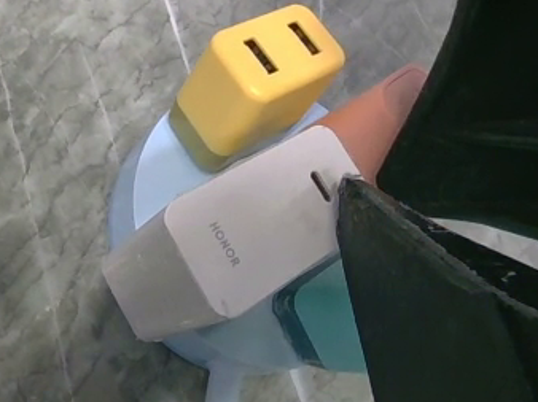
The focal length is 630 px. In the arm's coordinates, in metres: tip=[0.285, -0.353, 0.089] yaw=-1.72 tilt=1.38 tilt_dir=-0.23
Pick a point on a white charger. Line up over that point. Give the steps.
White charger: at (252, 229)
Where the gripper would land: (82, 262)
Error right in the image ≈ 0.020 m
Error up in the image ≈ -0.010 m, ignoring height (the point only appears above the landing spot because of the viewpoint)
Image right, in the arm's axes = (cos(yaw), sin(yaw)) = (cos(-1.72), sin(-1.72)) = (-0.149, -0.989)
Image up, in the arm's axes = (-sin(yaw), cos(yaw)) = (0.989, -0.149)
Move = error right * image right + error up * image up = 0.020 * (-0.149, -0.989) + (-0.010) * (0.989, -0.149) = (-0.013, -0.018) m
Goal = tip + move = (0.285, -0.353) + (-0.013, -0.018) = (0.272, -0.371) m
Length of the move = sqrt((-0.013)^2 + (-0.018)^2) = 0.022 m
Lined up before moving (within 0.02 m)? 0.022 >= 0.02, so no
